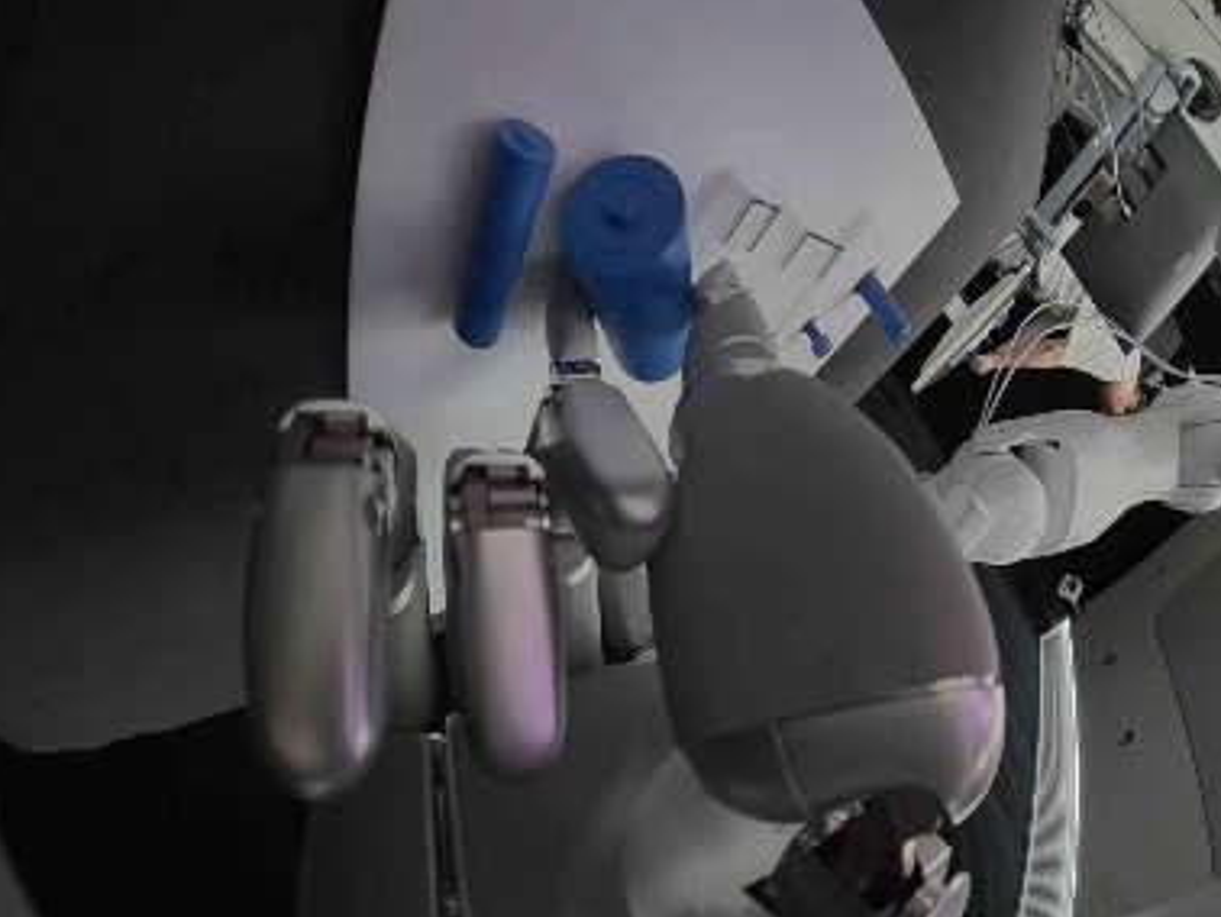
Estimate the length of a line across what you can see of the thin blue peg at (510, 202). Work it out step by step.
Physical size ≈ 5.1 cm
Edges: (477, 348), (529, 124)
Apparent size = sqrt((529 - 477)^2 + (348 - 124)^2) = 230 px
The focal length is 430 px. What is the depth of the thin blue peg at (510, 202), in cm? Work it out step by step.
Distance = focal length * physical size / apparent size = 430 * 5.1 / 230 = 9.5 cm
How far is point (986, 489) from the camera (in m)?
0.35
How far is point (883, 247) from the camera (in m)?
0.27
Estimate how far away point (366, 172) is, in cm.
7.7
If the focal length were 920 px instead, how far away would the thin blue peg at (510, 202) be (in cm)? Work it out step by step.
Distance = focal length * physical size / apparent size = 920 * 5.1 / 230 = 20.4 cm
